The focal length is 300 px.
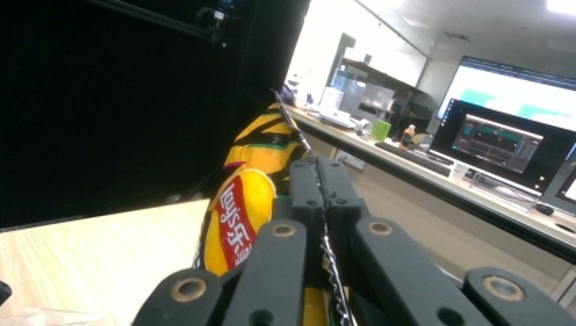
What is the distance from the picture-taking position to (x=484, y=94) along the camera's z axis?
4220 mm

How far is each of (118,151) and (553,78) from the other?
490.1 cm

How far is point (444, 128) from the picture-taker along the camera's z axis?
174.2 centimetres

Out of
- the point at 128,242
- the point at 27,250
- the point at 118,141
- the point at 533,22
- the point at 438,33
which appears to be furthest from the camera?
the point at 438,33

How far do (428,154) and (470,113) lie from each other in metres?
0.326

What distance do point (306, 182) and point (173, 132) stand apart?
1449mm

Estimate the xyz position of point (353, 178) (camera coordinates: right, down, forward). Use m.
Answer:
(0.393, 0.090, 1.751)

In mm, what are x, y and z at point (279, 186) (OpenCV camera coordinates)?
(-4, 11, 138)

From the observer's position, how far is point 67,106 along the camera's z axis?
1.058m

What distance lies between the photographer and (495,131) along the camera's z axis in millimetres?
1579

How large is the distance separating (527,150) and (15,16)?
215.9cm

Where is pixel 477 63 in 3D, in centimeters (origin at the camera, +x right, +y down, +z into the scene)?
(275.5, -145.7, 425.0)

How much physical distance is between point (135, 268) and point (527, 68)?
495.6 cm

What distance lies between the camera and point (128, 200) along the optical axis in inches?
55.11

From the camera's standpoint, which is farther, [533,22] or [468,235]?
[533,22]

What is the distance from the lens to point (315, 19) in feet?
13.159

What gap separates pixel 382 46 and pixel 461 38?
1.130 metres

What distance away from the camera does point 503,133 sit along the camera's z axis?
61.28 inches

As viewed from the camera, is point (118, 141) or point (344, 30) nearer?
point (118, 141)

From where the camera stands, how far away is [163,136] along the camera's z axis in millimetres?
1390

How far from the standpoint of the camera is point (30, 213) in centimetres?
110.7

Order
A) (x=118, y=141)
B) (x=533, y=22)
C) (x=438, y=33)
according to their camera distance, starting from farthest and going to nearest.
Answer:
(x=438, y=33) > (x=533, y=22) > (x=118, y=141)

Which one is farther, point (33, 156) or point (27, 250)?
point (33, 156)
